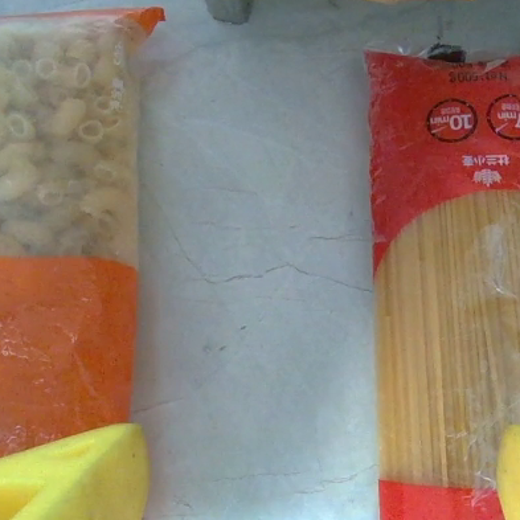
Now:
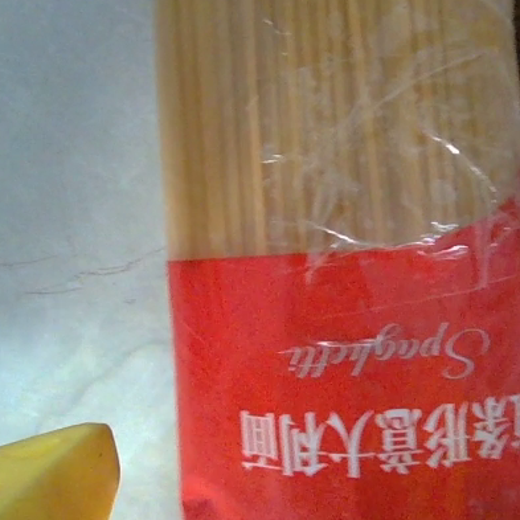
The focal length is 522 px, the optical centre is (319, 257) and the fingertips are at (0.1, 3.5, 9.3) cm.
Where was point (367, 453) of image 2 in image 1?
out of view
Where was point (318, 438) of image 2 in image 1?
out of view
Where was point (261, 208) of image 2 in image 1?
[445, 461]
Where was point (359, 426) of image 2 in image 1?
out of view
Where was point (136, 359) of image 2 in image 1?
out of view
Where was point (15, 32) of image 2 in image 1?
[294, 340]
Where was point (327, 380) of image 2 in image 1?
out of view
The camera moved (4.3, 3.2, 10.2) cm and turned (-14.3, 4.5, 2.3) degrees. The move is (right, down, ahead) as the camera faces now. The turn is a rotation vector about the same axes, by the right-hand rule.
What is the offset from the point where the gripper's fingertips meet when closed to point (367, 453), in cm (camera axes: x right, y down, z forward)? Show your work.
Same point in image 1: out of view, so can't triangulate
Depth: about 9.3 cm
Right of the camera = (x - centre x) * depth / focal length = (367 - 319) * 9.3 / 522 = 0.9 cm
Down from the camera = (y - centre y) * depth / focal length = (453 - 257) * 9.3 / 522 = 3.5 cm
From the fingertips = (right, down, depth) - fingertips = (0.9, 3.5, 9.3) - (0.1, 3.5, 9.3) = (0.8, 0.0, 0.0) cm
Would closing now pinch that exact spot? yes
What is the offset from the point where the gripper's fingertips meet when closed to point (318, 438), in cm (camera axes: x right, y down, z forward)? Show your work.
Same point in image 1: out of view, so can't triangulate
Depth: about 9.3 cm
Right of the camera = (x - centre x) * depth / focal length = (318 - 319) * 9.3 / 522 = 0.0 cm
Down from the camera = (y - centre y) * depth / focal length = (438 - 257) * 9.3 / 522 = 3.2 cm
From the fingertips = (right, down, depth) - fingertips = (0.0, 3.2, 9.3) - (0.1, 3.5, 9.3) = (-0.1, -0.3, 0.0) cm
Would closing now pinch that exact spot? yes
